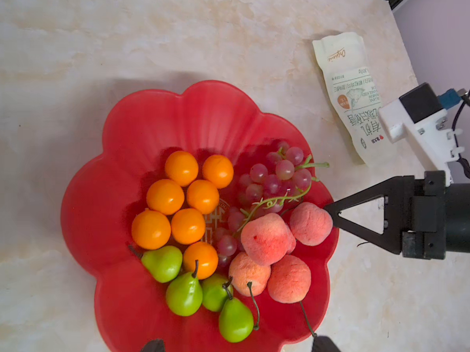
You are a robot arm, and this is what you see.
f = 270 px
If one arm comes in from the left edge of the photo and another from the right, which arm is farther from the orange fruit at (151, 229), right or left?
Right
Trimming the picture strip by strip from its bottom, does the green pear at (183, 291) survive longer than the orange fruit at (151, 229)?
No
